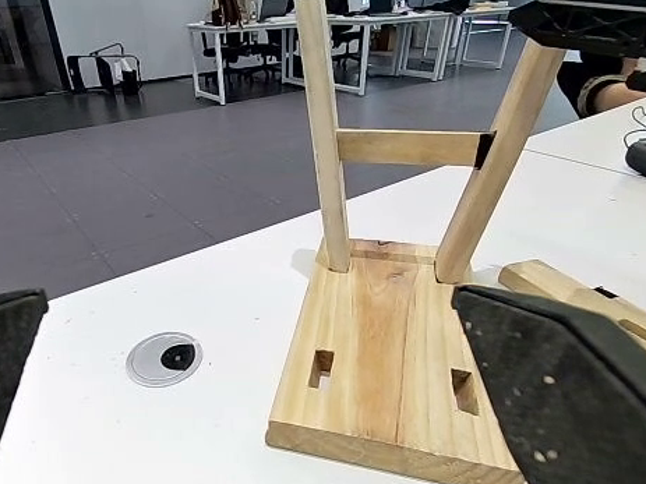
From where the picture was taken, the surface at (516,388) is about 7.6 cm away.
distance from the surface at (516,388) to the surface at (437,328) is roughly 26.1 cm
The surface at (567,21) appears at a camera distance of 27.2 cm.
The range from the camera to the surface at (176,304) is 38.9 cm.
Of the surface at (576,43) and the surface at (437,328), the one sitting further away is the surface at (437,328).
